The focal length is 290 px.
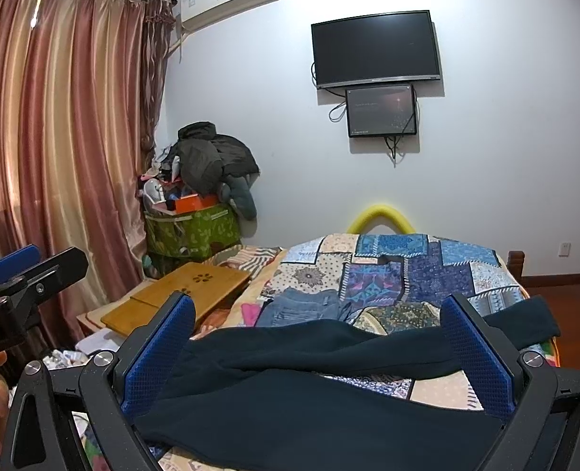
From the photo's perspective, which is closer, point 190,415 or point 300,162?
point 190,415

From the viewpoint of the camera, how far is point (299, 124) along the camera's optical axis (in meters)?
1.77

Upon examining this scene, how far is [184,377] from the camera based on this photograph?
0.47 meters

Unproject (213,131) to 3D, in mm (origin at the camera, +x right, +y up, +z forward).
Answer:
(-570, 752, 2008)

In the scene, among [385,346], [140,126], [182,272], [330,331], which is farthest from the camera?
[140,126]

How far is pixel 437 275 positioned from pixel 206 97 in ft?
6.55

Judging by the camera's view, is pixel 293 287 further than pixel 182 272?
No

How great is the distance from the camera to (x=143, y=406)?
71 mm

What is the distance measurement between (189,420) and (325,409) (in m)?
0.19

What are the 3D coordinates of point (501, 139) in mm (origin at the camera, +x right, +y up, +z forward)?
(1187, 532, 1276)

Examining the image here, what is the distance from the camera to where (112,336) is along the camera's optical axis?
33.46 inches

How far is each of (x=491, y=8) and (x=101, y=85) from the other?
2563 millimetres

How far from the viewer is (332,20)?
1402 millimetres

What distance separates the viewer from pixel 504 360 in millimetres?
64

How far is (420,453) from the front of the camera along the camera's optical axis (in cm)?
24.7

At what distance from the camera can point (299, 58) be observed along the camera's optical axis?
1.62 meters

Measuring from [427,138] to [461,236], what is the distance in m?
0.63

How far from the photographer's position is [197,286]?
1042mm

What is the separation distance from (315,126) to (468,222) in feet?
3.64

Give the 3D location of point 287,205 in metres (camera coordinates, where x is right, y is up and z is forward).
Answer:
(-0.018, 0.202, 1.985)

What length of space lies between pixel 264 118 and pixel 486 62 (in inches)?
57.72

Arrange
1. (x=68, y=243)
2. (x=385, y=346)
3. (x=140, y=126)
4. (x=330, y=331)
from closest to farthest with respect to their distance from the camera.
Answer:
(x=385, y=346) < (x=330, y=331) < (x=68, y=243) < (x=140, y=126)

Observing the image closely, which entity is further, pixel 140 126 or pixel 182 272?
pixel 140 126
